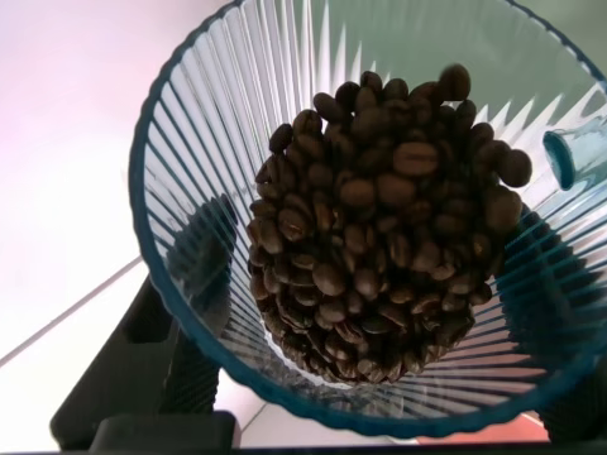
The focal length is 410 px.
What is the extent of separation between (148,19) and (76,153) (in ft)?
0.276

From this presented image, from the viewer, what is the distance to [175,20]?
23.2 centimetres

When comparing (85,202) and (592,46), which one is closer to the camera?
(592,46)

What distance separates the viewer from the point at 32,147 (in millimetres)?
218

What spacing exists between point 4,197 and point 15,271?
5.0 centimetres

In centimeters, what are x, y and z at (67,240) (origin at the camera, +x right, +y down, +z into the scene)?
(-14.7, 0.8, 26.1)

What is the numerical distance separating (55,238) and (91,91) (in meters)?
0.093

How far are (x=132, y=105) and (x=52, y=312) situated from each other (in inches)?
5.93

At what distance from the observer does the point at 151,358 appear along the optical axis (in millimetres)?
75

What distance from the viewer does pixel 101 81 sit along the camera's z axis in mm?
223

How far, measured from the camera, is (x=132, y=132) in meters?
0.251

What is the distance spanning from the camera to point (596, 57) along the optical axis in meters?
0.127

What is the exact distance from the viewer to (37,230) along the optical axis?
0.245 m

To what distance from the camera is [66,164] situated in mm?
235

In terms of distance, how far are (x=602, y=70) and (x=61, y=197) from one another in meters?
0.267

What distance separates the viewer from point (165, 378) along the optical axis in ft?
0.234

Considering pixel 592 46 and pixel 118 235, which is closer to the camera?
pixel 592 46

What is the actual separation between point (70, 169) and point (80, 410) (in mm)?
206

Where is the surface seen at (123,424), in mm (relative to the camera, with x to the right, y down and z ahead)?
(-27, 29, 62)

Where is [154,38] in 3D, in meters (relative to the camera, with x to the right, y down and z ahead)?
(-0.082, -0.105, 0.229)
